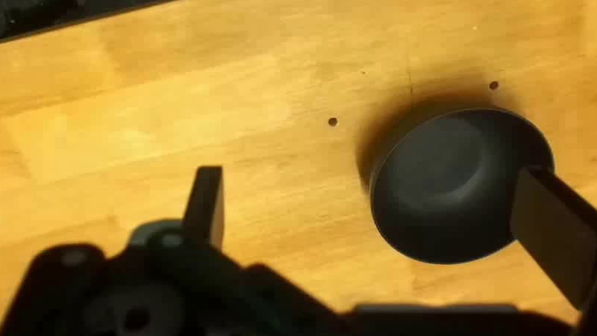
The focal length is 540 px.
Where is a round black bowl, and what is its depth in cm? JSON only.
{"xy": [454, 157], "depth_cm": 55.8}
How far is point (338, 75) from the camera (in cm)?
51.7
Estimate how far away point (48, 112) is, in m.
0.52
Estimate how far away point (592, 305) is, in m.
0.09
